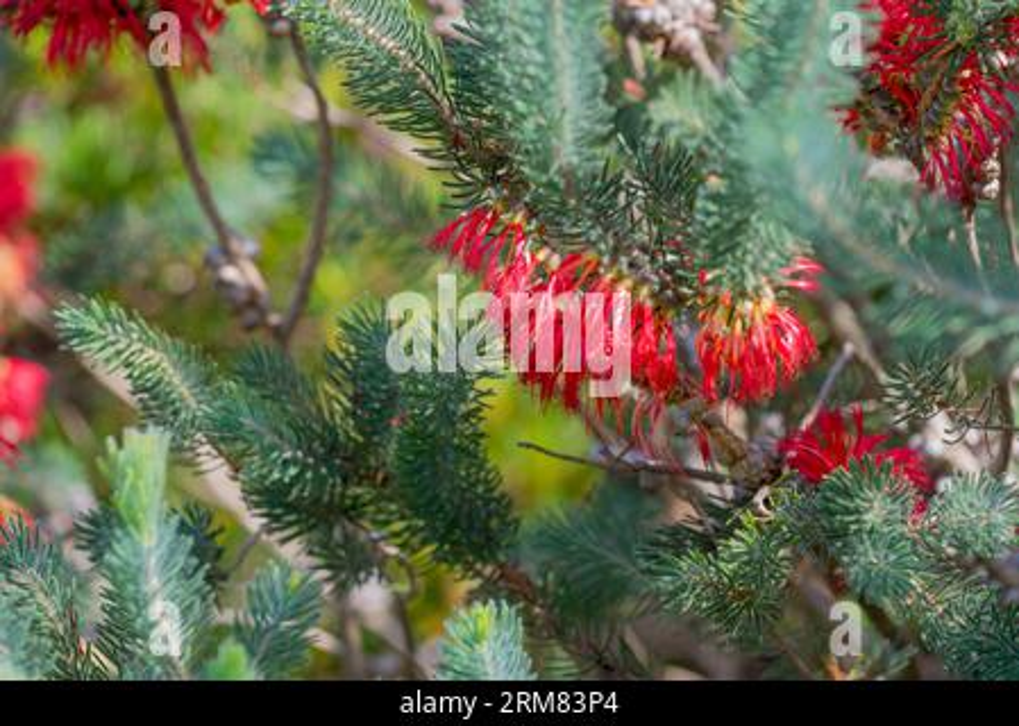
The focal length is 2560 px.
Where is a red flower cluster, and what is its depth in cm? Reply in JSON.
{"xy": [559, 309], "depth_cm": 79.2}
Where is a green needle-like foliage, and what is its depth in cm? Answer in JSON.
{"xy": [278, 622], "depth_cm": 75.9}
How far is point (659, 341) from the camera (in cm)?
81.1
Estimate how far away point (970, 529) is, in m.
0.793
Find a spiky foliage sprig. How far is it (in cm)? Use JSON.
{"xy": [330, 441], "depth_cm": 90.6}
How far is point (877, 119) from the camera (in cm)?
87.0
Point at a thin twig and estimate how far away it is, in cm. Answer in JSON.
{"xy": [321, 193], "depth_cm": 107.5}
